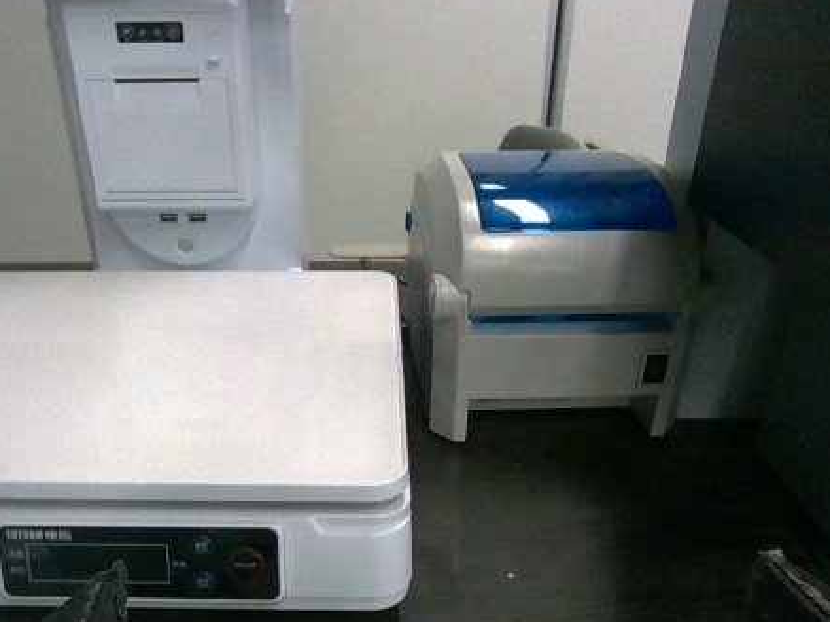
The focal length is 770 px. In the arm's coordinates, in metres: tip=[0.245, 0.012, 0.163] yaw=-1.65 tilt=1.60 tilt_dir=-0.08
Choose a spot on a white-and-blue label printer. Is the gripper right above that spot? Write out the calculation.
White-and-blue label printer: pixel (551, 292)
Spot straight below the gripper: below the picture
Error right in the picture ~ 0.111 m
Error up in the picture ~ 0.393 m
Picture right, in the arm's axes = (cos(yaw), sin(yaw)) = (cos(-1.65), sin(-1.65)) = (-0.079, -0.997)
Picture up, in the arm's axes = (-sin(yaw), cos(yaw)) = (0.997, -0.079)
Move = error right * picture right + error up * picture up = 0.111 * (-0.079, -0.997) + 0.393 * (0.997, -0.079) = (0.383, -0.142) m
Goal = tip + move = (0.245, 0.012) + (0.383, -0.142) = (0.628, -0.130) m
Length of the move = sqrt(0.383**2 + (-0.142)**2) = 0.408 m
Lined up (within 0.02 m)? 0.408 >= 0.02, so no
